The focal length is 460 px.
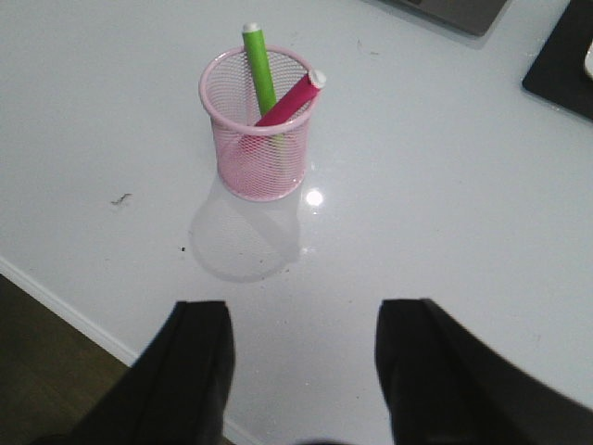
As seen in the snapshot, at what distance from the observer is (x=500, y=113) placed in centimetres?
47.0

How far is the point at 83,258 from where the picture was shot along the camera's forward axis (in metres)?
0.369

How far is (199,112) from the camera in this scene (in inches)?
17.86

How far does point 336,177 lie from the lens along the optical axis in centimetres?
42.0

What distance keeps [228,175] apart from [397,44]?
0.268 meters

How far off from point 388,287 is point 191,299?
157mm

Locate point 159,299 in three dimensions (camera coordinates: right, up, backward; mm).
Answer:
(-103, -68, -354)

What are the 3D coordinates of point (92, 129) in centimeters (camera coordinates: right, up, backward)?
(-19.1, 7.8, -43.7)

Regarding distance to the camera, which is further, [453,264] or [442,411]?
[453,264]

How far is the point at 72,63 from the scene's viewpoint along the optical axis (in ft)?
1.575

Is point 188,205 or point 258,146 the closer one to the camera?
point 258,146

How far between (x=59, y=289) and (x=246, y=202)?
0.162 metres

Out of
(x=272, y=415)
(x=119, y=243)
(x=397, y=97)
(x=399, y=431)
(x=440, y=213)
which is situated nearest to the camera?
(x=399, y=431)

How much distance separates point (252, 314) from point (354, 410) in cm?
10.0

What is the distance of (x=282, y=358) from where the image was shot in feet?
1.100

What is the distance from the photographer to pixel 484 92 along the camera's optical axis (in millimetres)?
485

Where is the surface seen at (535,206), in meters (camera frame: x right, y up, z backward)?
(0.217, 0.005, -0.413)

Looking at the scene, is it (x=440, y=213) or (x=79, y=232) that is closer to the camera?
(x=79, y=232)

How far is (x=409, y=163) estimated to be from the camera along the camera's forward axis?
1.417 feet

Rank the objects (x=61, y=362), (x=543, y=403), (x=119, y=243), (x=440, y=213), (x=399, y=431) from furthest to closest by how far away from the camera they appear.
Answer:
(x=61, y=362) → (x=440, y=213) → (x=119, y=243) → (x=399, y=431) → (x=543, y=403)

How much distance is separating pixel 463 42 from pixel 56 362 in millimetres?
1090

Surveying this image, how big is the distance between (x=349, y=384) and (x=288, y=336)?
0.055 m

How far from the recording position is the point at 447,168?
1.416ft
